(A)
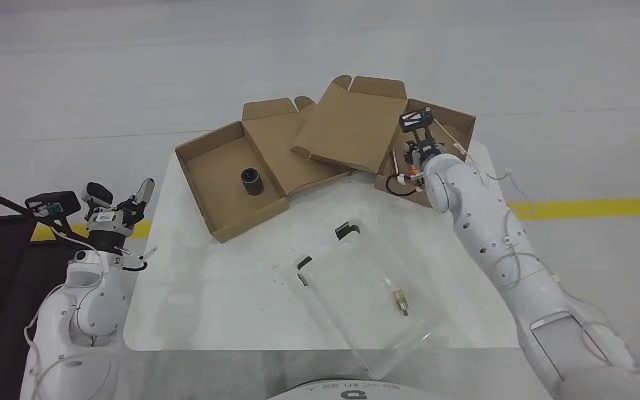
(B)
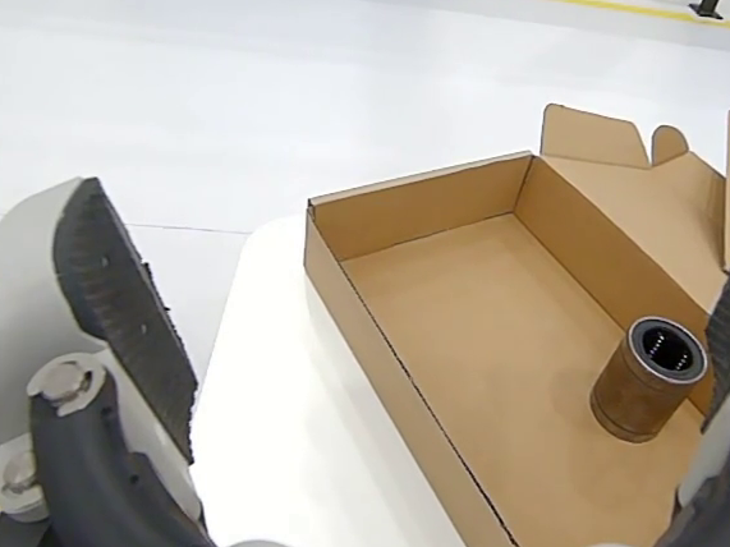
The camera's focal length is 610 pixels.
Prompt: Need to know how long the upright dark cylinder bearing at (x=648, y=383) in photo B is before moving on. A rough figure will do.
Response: About 8 centimetres.

